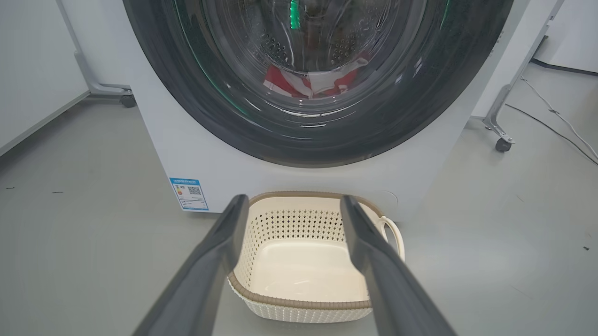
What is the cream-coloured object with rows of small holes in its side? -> A plastic basket.
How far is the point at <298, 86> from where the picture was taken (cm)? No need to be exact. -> 44 cm
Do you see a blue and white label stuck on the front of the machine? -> Yes, near its lower left.
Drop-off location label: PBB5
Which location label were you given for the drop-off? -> PBB5
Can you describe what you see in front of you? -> A cream perforated basket sits on a grey floor in front of a white front-loading washing machine with a red and white item inside, with my two dark gripper fingers in the foreground.
